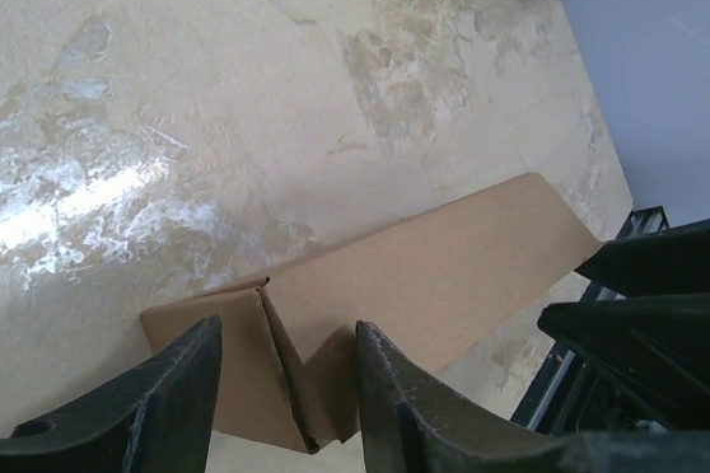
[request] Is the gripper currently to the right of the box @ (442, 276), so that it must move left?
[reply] nope
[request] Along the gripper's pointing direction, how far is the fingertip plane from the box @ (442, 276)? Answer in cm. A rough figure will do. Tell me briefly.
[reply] About 3 cm, forward only.
